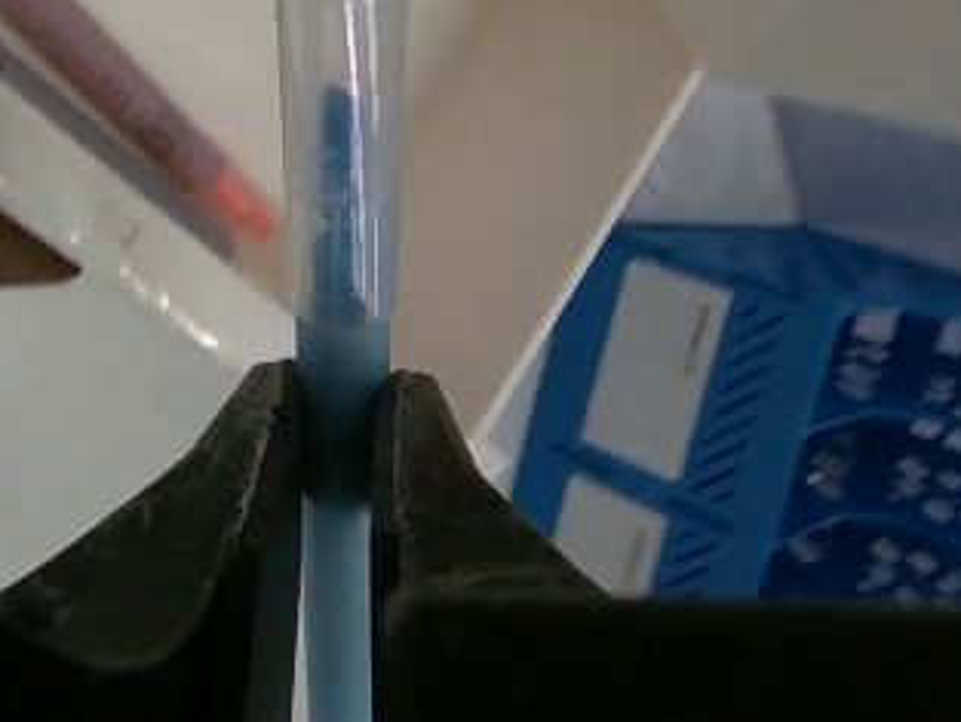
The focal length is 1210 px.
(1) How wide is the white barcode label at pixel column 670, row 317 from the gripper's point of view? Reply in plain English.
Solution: The white barcode label at pixel column 670, row 317: about 47 millimeters.
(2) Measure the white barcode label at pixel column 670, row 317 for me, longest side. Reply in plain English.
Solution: It's about 86 millimeters long.
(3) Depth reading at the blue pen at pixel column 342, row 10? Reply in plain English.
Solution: Close to 121 millimeters.
